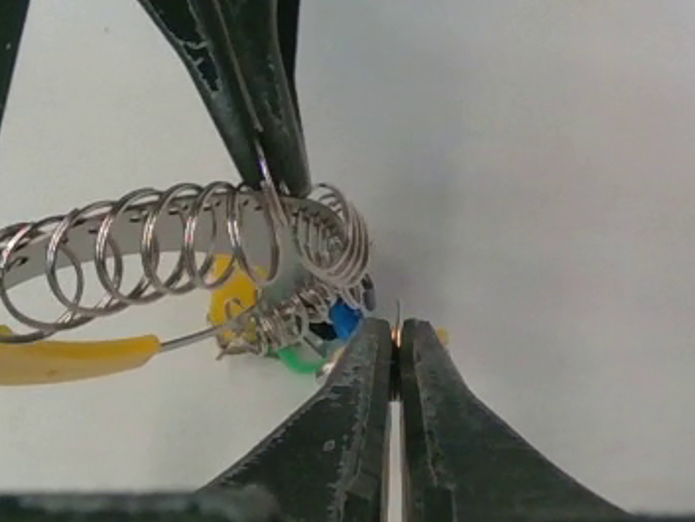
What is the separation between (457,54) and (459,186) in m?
0.068

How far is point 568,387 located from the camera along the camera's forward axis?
34.8 centimetres

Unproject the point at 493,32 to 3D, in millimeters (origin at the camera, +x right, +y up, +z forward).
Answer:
(70, 109, 398)

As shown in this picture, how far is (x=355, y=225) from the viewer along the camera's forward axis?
0.216 meters

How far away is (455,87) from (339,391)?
29.6cm

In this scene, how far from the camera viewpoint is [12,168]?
328 millimetres

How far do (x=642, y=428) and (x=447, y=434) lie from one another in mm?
284

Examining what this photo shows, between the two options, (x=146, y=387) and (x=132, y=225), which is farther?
(x=146, y=387)

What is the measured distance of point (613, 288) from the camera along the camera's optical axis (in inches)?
14.48

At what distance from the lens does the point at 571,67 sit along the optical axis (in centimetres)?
40.2

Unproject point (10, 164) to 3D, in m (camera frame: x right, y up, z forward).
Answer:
(-0.127, 0.037, 0.328)

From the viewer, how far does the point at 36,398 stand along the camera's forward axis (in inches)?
11.94

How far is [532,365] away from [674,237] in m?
0.099

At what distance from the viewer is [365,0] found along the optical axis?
0.388 metres

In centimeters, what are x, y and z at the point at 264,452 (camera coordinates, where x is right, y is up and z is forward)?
(-0.9, -2.0, 9.1)

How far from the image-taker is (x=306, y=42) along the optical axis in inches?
14.74

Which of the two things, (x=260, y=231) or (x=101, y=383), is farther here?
(x=101, y=383)

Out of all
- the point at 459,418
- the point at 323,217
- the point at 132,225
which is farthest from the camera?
the point at 323,217

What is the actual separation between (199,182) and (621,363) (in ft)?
0.629

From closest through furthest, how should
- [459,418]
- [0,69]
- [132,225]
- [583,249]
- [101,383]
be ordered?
[459,418] → [132,225] → [101,383] → [0,69] → [583,249]

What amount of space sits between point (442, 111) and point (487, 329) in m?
0.101

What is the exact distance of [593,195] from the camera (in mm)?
381

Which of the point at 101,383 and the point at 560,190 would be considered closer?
the point at 101,383
